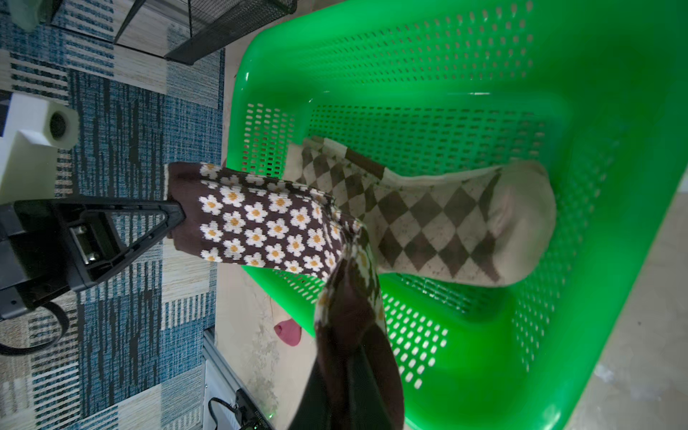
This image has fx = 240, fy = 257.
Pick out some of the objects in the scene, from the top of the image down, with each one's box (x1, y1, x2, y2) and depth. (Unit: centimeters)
- green plastic basket: [228, 0, 688, 430]; 14.4 cm
- blue patchwork rug: [0, 0, 224, 430]; 57.8 cm

